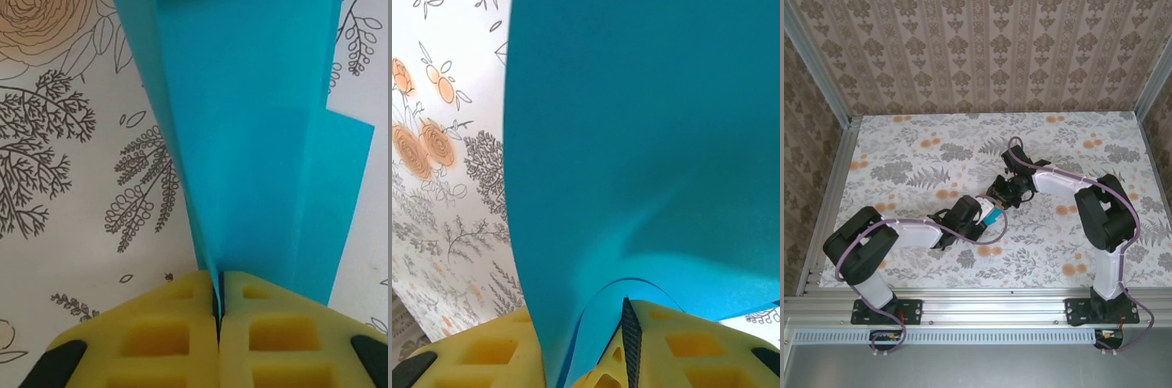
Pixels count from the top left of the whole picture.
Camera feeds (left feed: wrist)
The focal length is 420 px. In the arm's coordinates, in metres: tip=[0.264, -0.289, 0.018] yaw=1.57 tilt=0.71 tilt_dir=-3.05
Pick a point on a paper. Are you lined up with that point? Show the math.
Paper: pixel (239, 118)
Where the gripper would land if it went straight down: (220, 290)
Offset right in the image ≈ 0.006 m
Offset up in the image ≈ 0.037 m
Image right, in the arm's axes = (cos(yaw), sin(yaw)) = (cos(1.57), sin(1.57)) = (0.001, 1.000)
Image up, in the arm's axes = (-sin(yaw), cos(yaw)) = (-1.000, 0.001)
Move = offset right * image right + offset up * image up = 0.006 * (0.001, 1.000) + 0.037 * (-1.000, 0.001) = (-0.037, 0.006) m
New position = tip + move = (0.264, -0.289) + (-0.037, 0.006) = (0.227, -0.283) m
Distance to move = sqrt((-0.037)^2 + 0.006^2) = 0.037 m
Lined up (within 0.02 m)? 0.037 >= 0.02, so no
